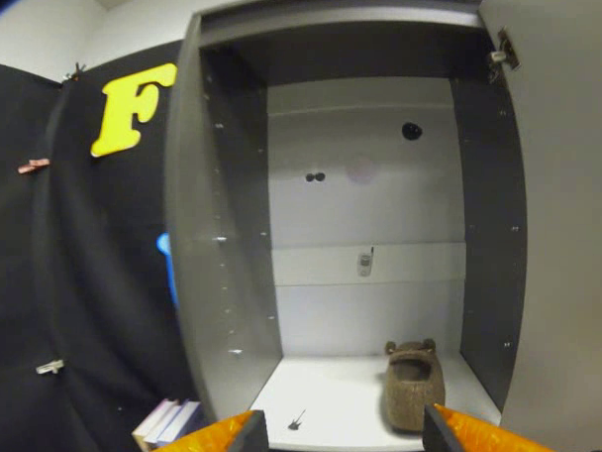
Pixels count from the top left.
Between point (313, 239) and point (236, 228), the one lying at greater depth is point (313, 239).
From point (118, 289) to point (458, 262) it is 0.763 meters.
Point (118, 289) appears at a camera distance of 0.703 meters.
